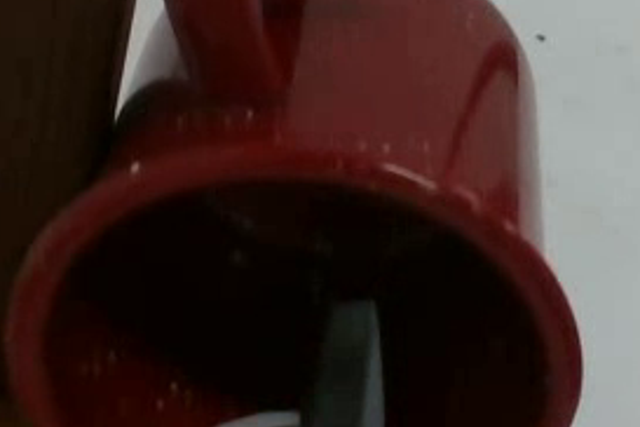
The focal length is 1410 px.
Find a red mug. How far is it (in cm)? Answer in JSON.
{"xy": [322, 144], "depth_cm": 22.1}
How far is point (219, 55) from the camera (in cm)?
23.2
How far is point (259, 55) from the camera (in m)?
0.233
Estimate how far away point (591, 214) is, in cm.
42.2
